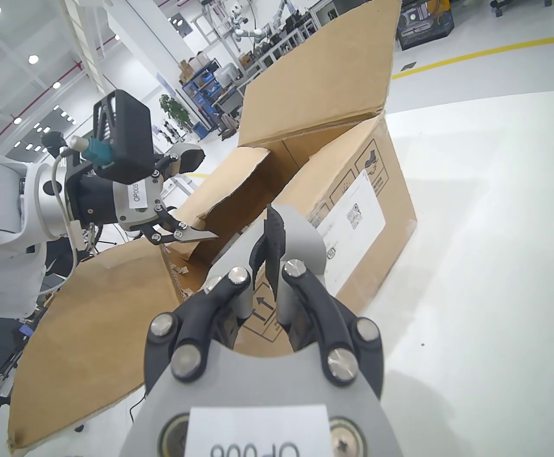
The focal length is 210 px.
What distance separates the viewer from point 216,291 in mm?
77

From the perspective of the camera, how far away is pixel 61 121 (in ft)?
19.122

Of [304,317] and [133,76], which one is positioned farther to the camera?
[133,76]

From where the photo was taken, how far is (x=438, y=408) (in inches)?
5.89

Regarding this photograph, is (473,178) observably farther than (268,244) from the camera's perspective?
Yes

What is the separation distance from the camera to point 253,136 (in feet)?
1.166

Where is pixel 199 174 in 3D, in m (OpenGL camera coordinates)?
(-1.342, 0.849, -3.886)

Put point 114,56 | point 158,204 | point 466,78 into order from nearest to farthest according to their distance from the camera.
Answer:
point 158,204 → point 466,78 → point 114,56

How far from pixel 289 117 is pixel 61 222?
0.283 meters

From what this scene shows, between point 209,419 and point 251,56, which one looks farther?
point 251,56

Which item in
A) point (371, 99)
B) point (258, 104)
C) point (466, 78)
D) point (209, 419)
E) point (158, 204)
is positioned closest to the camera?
point (209, 419)

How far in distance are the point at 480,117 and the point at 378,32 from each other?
0.265 metres

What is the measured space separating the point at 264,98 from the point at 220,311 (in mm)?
351

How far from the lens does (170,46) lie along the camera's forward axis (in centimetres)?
513.5

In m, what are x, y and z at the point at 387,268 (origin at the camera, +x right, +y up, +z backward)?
(0.136, -0.057, -0.238)

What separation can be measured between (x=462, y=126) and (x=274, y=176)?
324 millimetres

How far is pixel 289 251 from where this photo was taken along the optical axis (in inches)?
3.51

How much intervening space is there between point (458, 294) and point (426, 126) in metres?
0.316

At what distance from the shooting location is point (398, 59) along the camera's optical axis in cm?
211.4

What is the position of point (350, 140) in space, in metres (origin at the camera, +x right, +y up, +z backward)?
(0.072, 0.072, -0.186)

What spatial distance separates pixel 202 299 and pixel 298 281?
3.5 cm

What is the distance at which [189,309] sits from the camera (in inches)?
2.84

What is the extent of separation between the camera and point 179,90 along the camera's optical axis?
565.5 cm
